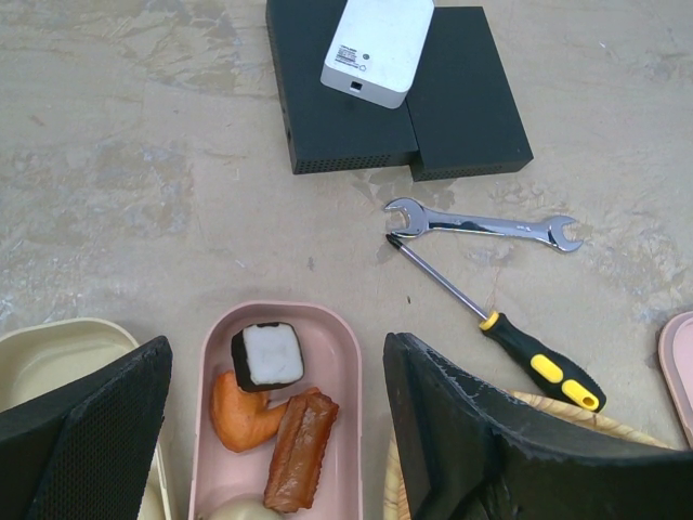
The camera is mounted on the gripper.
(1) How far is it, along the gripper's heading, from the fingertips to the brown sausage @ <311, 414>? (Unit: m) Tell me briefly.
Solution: Around 0.047 metres forward.
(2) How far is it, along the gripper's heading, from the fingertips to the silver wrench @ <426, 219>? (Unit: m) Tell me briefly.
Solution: Around 0.197 metres forward.
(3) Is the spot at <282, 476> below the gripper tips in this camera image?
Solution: Yes.
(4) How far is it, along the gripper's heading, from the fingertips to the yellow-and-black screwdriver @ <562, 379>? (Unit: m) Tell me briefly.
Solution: Around 0.077 metres forward.
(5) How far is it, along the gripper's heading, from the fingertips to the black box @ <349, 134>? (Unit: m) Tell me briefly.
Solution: Around 0.237 metres forward.
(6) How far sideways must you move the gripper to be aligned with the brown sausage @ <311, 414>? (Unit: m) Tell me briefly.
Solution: It comes to 0.009 metres right.
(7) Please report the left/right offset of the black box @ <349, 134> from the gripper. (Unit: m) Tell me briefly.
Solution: Around 0.039 metres right.
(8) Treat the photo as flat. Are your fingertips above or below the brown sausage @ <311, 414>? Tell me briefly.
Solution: In the photo, the fingertips are above the brown sausage @ <311, 414>.
